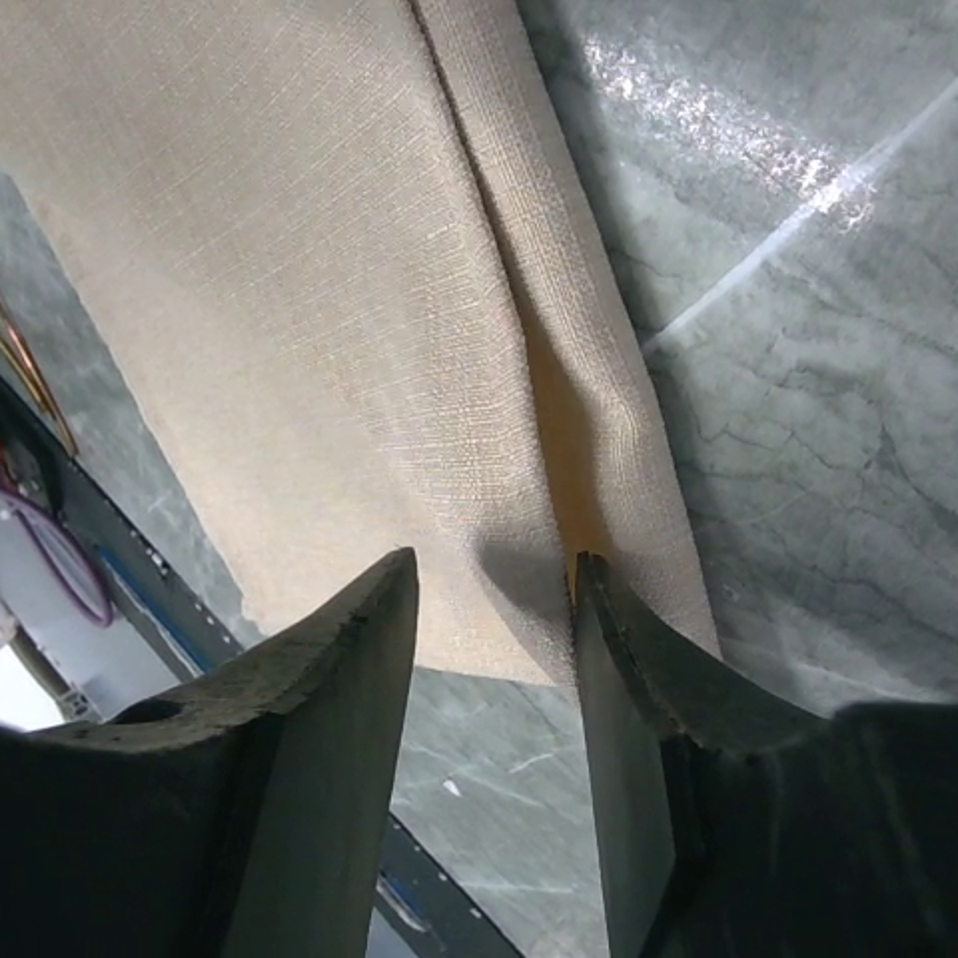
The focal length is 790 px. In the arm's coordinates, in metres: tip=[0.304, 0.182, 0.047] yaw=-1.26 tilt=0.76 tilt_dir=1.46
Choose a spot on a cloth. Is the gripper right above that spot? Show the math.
Cloth: at (312, 208)
Where the gripper would land: (538, 538)
Gap right in the image: about -0.073 m
Gap up in the image: about 0.051 m
Image right, in the arm's axes = (cos(yaw), sin(yaw)) = (cos(-1.26), sin(-1.26)) = (0.306, -0.952)
Image up, in the arm's axes = (-sin(yaw), cos(yaw)) = (0.952, 0.306)
Move = gap right * image right + gap up * image up = -0.073 * (0.306, -0.952) + 0.051 * (0.952, 0.306) = (0.026, 0.085) m
Target = tip + move = (0.304, 0.182) + (0.026, 0.085) = (0.330, 0.267) m
Length of the move = sqrt(0.026^2 + 0.085^2) = 0.089 m
Lined up (within 0.02 m)? 0.089 >= 0.02, so no
